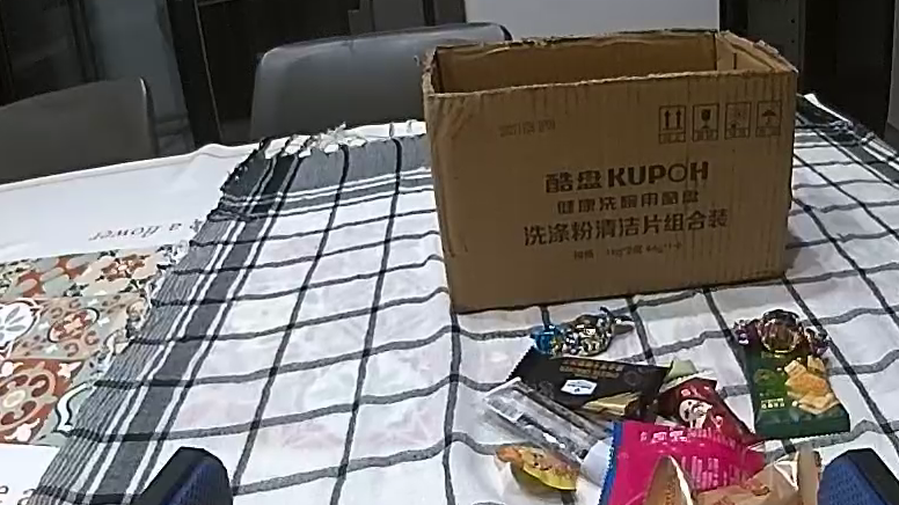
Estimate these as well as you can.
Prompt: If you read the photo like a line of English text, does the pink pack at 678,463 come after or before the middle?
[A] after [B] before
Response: A

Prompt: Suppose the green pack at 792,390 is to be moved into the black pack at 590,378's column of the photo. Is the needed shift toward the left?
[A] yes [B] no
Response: A

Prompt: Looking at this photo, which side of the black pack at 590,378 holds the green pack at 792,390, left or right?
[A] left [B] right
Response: B

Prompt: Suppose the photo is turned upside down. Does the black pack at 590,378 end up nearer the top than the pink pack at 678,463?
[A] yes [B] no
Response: B

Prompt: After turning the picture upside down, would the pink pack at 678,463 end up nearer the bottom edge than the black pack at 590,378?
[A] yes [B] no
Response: B

